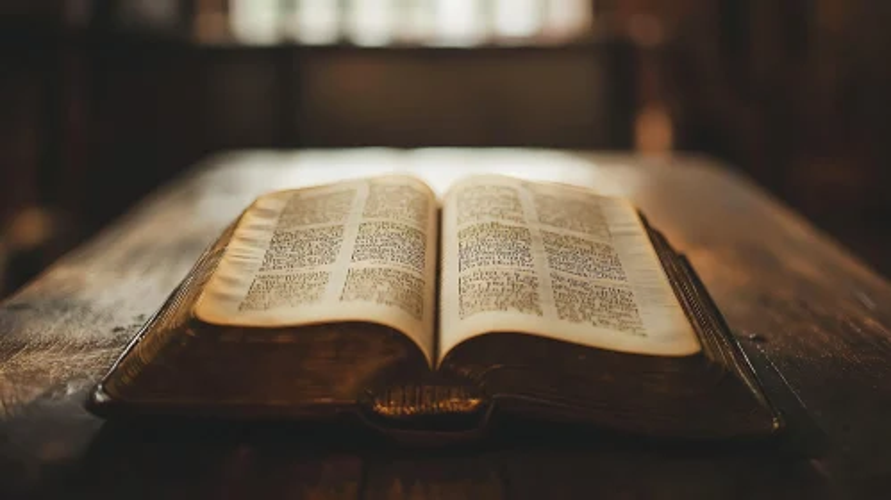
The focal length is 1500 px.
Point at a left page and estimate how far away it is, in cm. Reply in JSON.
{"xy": [333, 259], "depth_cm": 92.7}
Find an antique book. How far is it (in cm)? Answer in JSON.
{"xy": [441, 320], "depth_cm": 86.4}
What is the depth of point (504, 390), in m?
0.822
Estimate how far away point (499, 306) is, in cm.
85.3
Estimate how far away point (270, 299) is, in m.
0.870
